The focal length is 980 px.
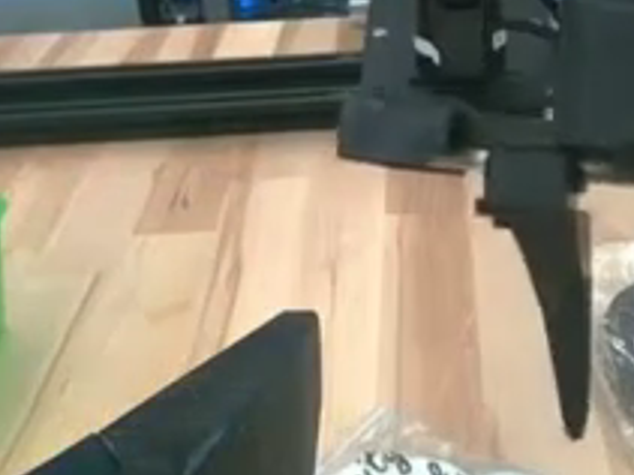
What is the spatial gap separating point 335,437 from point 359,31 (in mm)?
411

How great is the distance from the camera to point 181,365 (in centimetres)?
43.1

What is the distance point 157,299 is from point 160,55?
30.4 cm

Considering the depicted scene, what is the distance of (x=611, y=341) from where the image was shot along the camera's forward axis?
15.64 inches

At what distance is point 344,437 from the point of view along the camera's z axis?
382 mm

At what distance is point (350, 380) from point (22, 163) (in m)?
0.290

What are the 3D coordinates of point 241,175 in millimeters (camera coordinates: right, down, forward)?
(-40, -36, 566)

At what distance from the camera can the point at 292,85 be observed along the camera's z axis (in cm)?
63.3

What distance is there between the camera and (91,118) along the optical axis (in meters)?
0.621

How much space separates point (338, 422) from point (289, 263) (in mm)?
117

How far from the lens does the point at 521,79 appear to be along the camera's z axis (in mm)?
578

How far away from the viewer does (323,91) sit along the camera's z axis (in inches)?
24.24

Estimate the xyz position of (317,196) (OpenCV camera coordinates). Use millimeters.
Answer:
(2, -23, 537)

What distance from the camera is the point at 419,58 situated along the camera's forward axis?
596mm

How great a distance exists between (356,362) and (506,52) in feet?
0.825

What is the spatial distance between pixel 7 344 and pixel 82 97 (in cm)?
23.5

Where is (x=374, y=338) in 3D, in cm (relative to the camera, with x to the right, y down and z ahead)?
(2.6, 4.3, 42.9)

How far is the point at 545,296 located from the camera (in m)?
0.278
